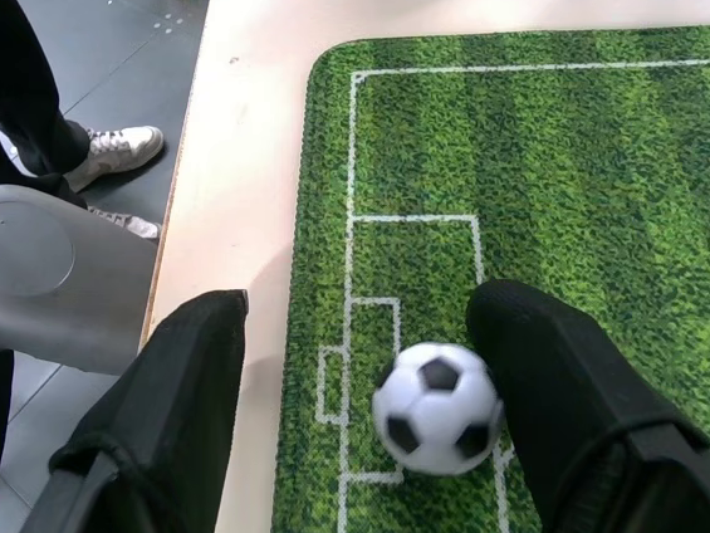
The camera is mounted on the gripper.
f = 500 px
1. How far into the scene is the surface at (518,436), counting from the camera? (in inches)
It's about 3 in away.
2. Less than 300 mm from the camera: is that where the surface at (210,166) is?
yes
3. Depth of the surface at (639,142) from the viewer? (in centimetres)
13 cm from the camera.
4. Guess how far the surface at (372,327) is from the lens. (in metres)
The camera is 0.11 m from the surface at (372,327).
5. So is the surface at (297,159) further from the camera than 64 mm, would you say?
yes
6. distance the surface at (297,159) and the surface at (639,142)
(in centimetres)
Roughly 9 cm in a straight line.
